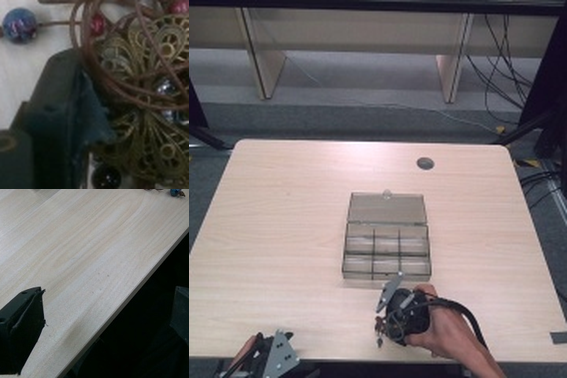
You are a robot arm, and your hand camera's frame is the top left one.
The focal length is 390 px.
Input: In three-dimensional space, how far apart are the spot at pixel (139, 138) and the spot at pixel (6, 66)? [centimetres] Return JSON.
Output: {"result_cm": 4.7}
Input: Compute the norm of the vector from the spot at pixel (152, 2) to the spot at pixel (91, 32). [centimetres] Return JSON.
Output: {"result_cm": 1.6}
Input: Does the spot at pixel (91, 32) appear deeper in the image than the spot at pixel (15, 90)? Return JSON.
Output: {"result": false}
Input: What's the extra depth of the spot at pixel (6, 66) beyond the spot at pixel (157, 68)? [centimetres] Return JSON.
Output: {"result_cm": 2.7}
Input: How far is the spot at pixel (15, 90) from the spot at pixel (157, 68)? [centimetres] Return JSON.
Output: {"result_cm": 4.6}
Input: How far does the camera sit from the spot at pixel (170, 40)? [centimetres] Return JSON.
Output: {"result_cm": 8.7}
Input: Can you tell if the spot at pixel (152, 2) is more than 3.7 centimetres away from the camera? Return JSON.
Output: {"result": true}
